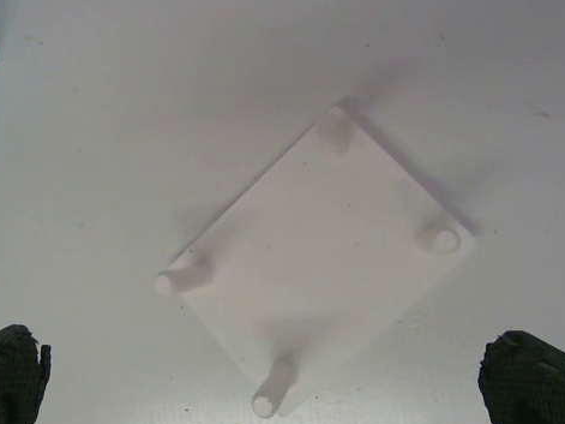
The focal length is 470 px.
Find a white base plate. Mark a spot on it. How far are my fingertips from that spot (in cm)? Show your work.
Where the fingertips would meet: pixel (258, 354), depth ~ 9.6 cm
White base plate: pixel (317, 260), depth ~ 29.2 cm
Ahead = object depth - fingertip depth = 29.2 - 9.6 = 19.6 cm
Right of the fingertips ~ 3.7 cm
Down from the fingertips ~ 0.9 cm
Total distance = sqrt(ahead**2 + right**2 + down**2) = sqrt(19.6**2 + 3.7**2 + 0.9**2) = 20.0 cm
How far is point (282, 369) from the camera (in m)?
0.28
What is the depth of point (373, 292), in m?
0.28
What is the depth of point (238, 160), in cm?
32.0
